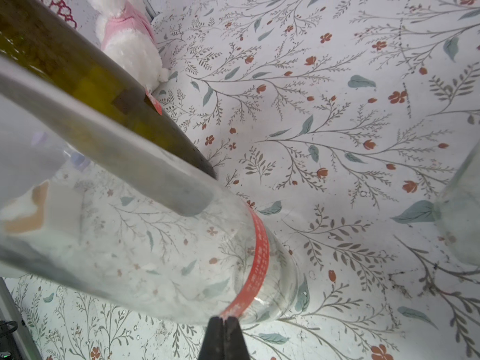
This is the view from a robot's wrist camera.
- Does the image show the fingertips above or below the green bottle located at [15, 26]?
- below
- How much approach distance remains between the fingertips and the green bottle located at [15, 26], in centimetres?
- 11.0 centimetres
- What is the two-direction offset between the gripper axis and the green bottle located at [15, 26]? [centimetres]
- 13.2 centimetres left, 11.5 centimetres up
